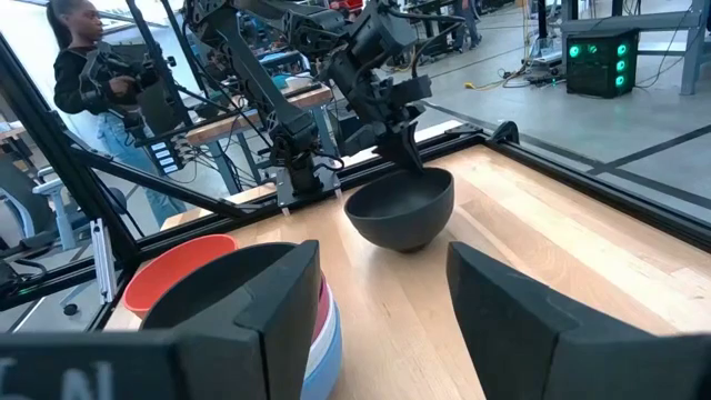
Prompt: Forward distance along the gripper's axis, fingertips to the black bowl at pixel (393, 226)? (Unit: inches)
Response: 11.6 in

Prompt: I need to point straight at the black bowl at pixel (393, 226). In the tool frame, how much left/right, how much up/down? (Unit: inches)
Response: 1.4 in right, then 5.0 in down

